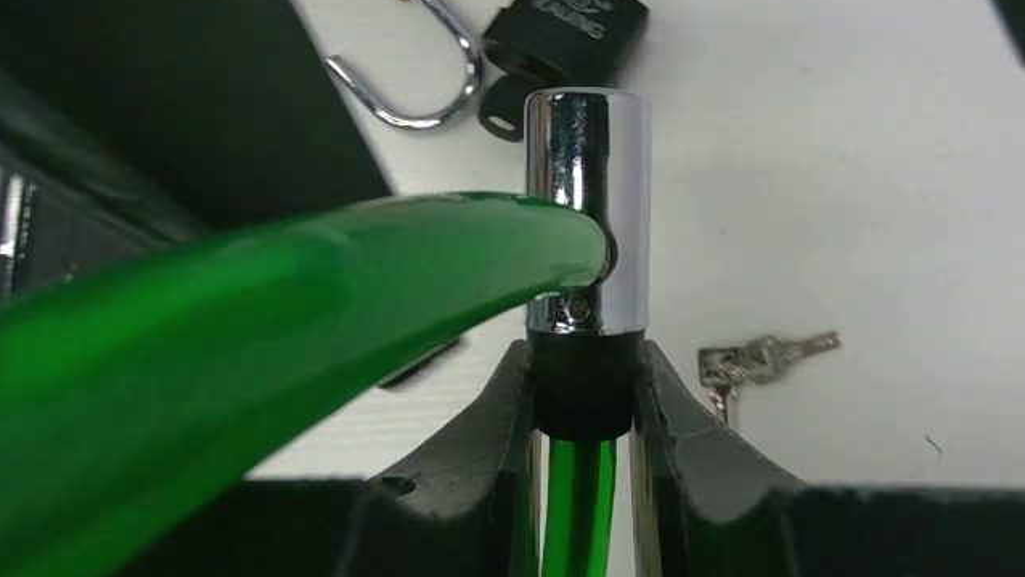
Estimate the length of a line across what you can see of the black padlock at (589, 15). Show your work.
Actual span ≈ 6.0 cm
Opposite edges: (498, 11), (645, 18)
Apparent span = √((645 − 498)² + (18 − 11)²) = 147 px
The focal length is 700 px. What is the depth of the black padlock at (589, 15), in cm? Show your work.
Depth = focal length × actual span ÷ apparent span = 700 × 6.0 ÷ 147 = 28.6 cm
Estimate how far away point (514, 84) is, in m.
0.284
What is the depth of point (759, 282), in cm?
28.7
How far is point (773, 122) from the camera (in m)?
0.299
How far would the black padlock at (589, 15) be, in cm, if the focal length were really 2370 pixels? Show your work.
Depth = focal length × actual span ÷ apparent span = 2370 × 6.0 ÷ 147 = 96.7 cm
